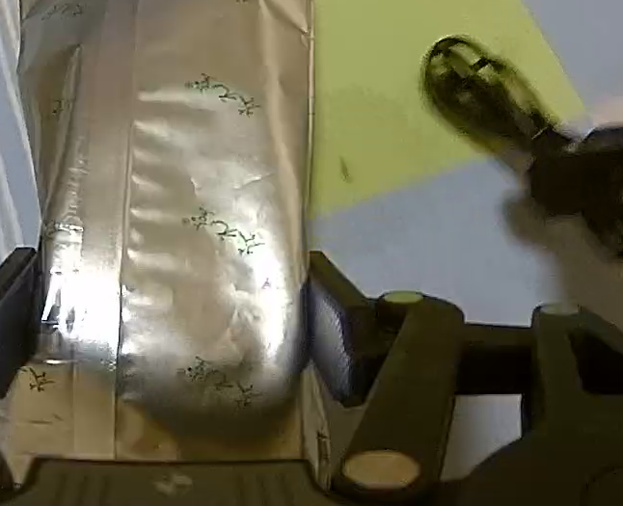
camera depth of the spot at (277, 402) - 5.3 in
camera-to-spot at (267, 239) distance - 5.5 in
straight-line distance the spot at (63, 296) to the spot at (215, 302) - 1.1 in
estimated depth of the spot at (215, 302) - 5.3 in
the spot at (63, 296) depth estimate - 5.1 in
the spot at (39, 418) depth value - 4.9 in
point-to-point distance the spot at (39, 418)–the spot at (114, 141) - 2.2 in
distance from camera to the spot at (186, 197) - 5.5 in
